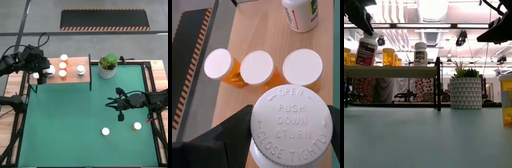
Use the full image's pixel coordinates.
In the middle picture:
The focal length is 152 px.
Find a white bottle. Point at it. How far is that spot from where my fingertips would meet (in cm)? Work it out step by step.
Where the fingertips would meet: at (290, 111), depth ~ 11.0 cm
White bottle: at (300, 13), depth ~ 21.6 cm
Ahead = object depth - fingertip depth = 21.6 - 11.0 = 10.6 cm
Right of the fingertips ~ 2.5 cm
Down from the fingertips ~ -12.2 cm
Distance = sqrt(ahead**2 + right**2 + down**2) = sqrt(10.6**2 + 2.5**2 + (-12.2)**2) = 16.4 cm
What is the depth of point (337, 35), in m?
0.390
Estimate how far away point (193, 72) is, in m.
1.683
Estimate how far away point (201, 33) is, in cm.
182.5
